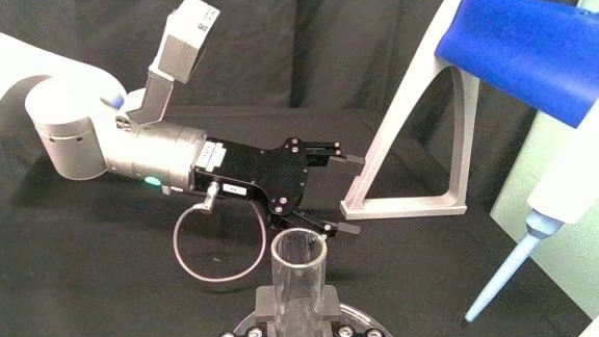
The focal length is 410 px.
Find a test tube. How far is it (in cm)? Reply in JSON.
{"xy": [297, 248], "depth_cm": 13.3}
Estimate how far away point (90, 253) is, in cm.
42.7
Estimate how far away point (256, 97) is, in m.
0.820
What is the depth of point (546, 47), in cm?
29.8
